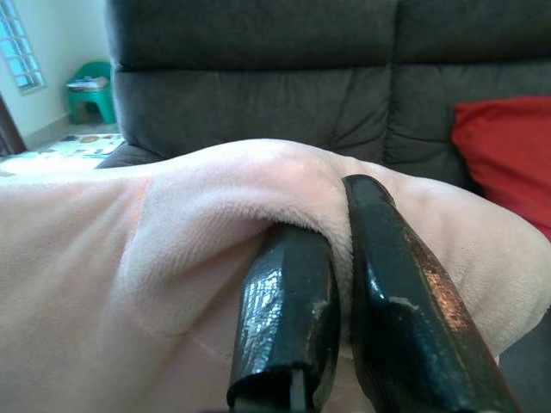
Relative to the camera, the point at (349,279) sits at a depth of 6.7 cm.
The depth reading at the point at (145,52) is 83.8 cm.
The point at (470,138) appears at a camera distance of 80.9 cm.
